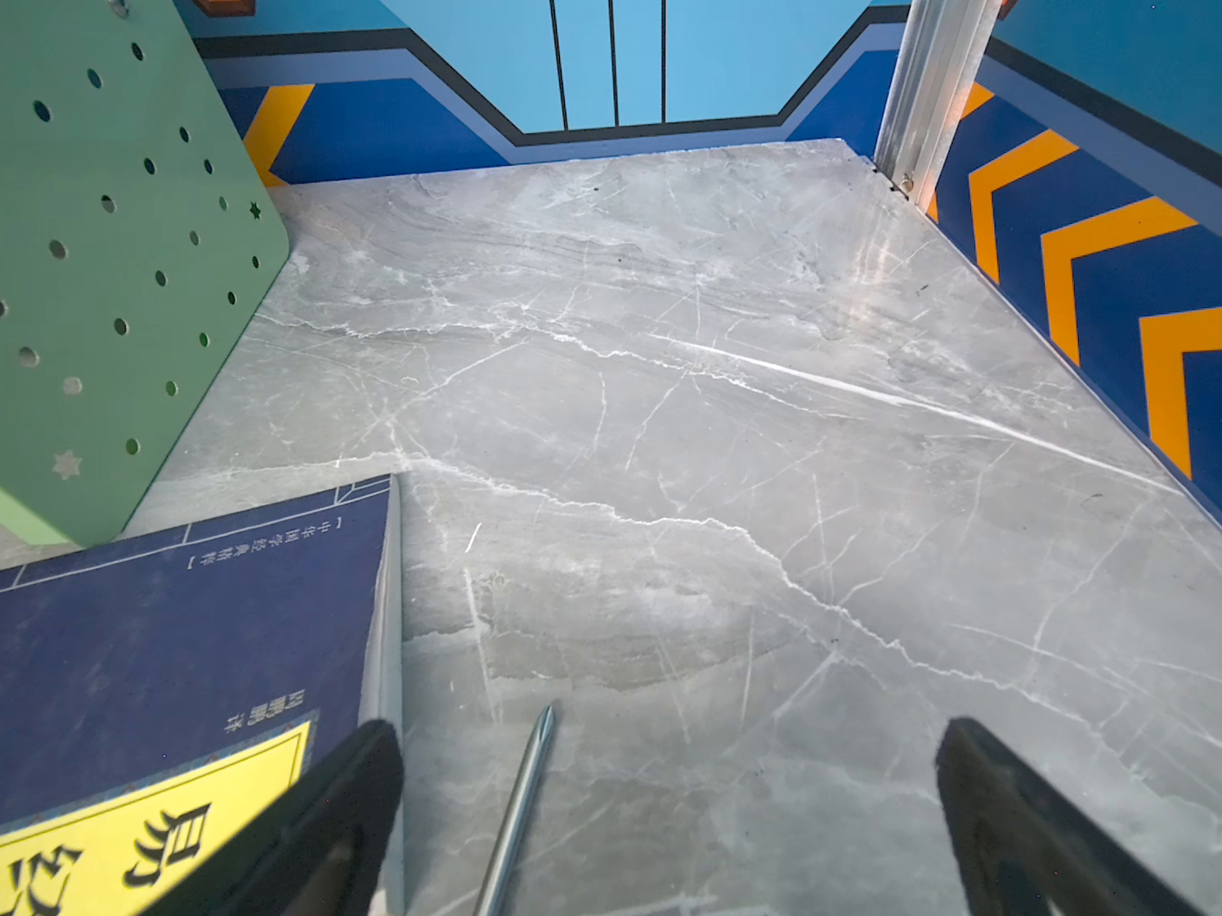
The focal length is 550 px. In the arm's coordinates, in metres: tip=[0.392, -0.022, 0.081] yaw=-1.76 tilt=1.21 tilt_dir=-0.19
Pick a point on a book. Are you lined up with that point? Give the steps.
Book: at (132, 684)
Where the gripper would land, going straight down: (659, 829)
Offset right in the picture ≈ -0.152 m
Offset up in the picture ≈ 0.033 m
Picture right, in the arm's axes = (cos(yaw), sin(yaw)) = (cos(-1.76), sin(-1.76)) = (-0.188, -0.982)
Picture up, in the arm's axes = (-sin(yaw), cos(yaw)) = (0.982, -0.188)
Move = offset right * picture right + offset up * picture up = -0.152 * (-0.188, -0.982) + 0.033 * (0.982, -0.188) = (0.061, 0.143) m
New position = tip + move = (0.392, -0.022) + (0.061, 0.143) = (0.453, 0.121) m
Distance to move = sqrt(0.061^2 + 0.143^2) = 0.155 m
Lined up (within 0.02 m)? 0.155 >= 0.02, so no
